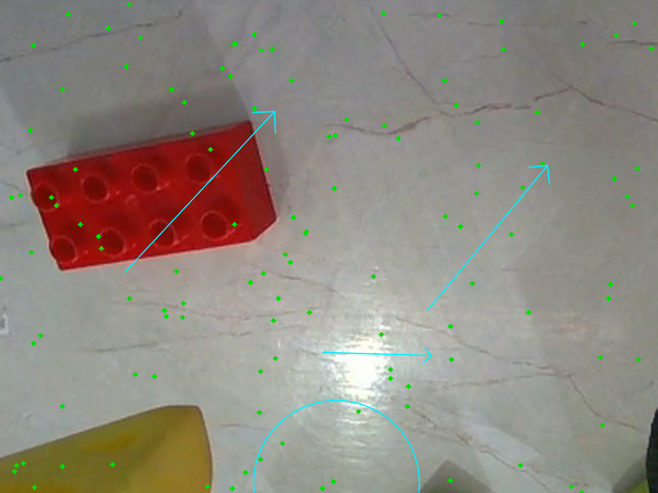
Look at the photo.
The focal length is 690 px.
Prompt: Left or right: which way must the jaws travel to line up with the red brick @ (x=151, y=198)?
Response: left

